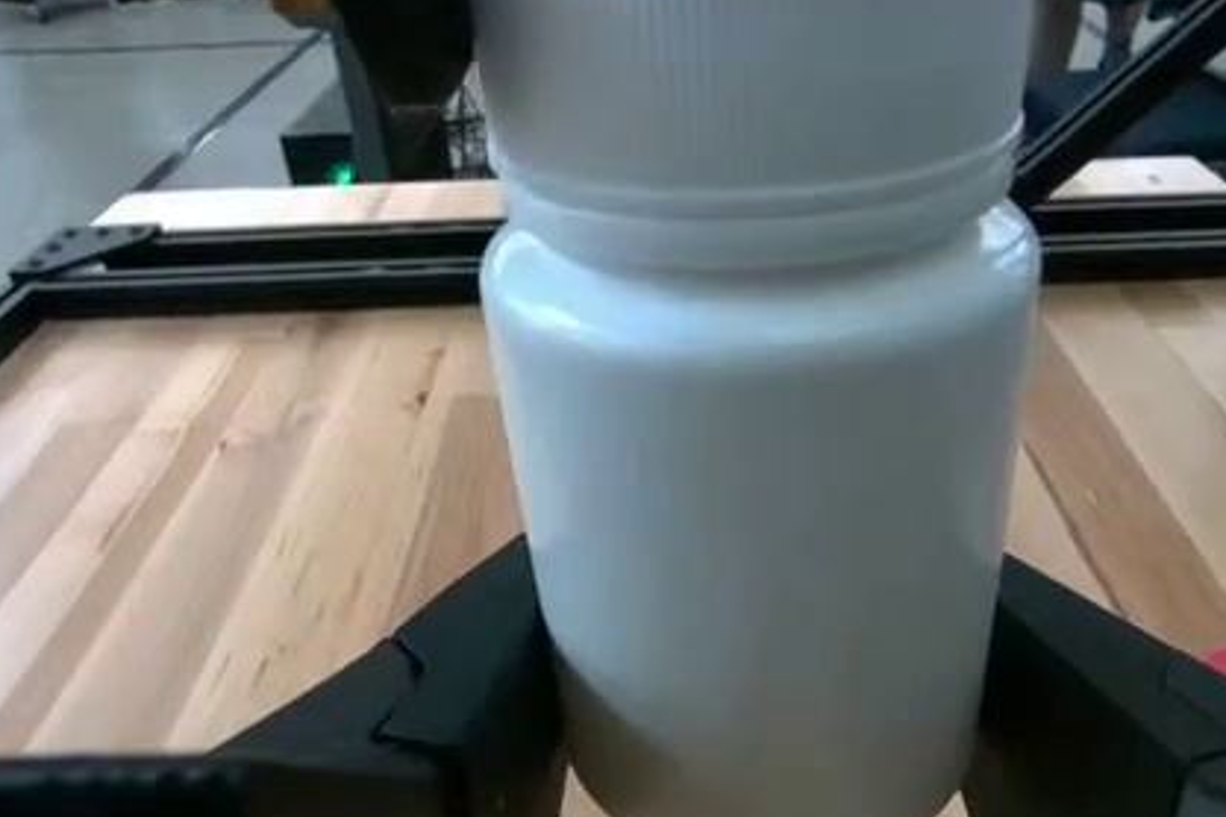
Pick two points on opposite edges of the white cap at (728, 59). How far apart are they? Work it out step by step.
Physical size ~ 3.1 cm
Endpoints: (481, 69), (1024, 49)
Apparent size = sqrt((1024 - 481)**2 + (69 - 49)**2) = 543 px
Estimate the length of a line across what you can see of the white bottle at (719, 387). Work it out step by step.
Physical size ~ 3.4 cm
Endpoints: (501, 387), (1018, 387)
Apparent size = 1018 - 501 = 517 px
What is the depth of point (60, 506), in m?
0.393
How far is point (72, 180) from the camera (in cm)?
310.4
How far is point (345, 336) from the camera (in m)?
0.506
